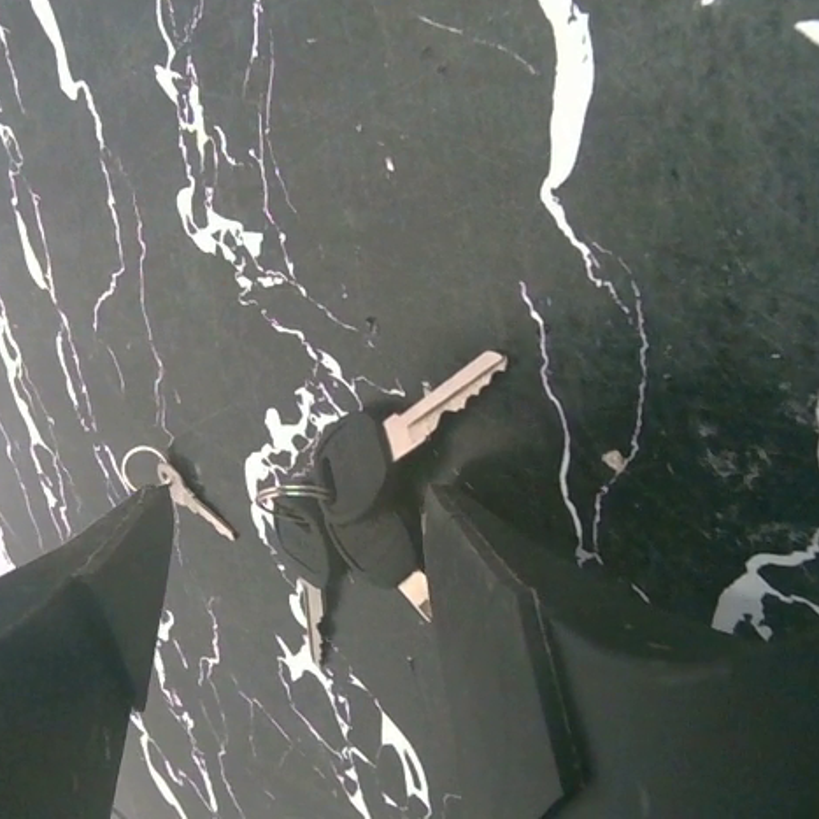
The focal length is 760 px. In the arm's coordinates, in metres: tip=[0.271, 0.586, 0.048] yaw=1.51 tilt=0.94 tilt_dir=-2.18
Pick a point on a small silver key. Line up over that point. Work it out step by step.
Small silver key: pixel (206, 512)
Spot straight below the gripper: (358, 474)
Gap right in the picture ≈ -0.065 m
Gap up in the picture ≈ -0.041 m
Picture right, in the arm's axes = (cos(yaw), sin(yaw)) = (cos(1.51), sin(1.51)) = (0.061, 0.998)
Picture up, in the arm's axes = (-sin(yaw), cos(yaw)) = (-0.998, 0.061)
Move = gap right · picture right + gap up · picture up = -0.065 · (0.061, 0.998) + (-0.041) · (-0.998, 0.061) = (0.037, -0.067) m
New position = tip + move = (0.271, 0.586) + (0.037, -0.067) = (0.308, 0.519) m
Distance to move = √(0.037² + (-0.067)²) = 0.077 m
Already lined up (within 0.02 m)? 0.077 ≥ 0.02, so no
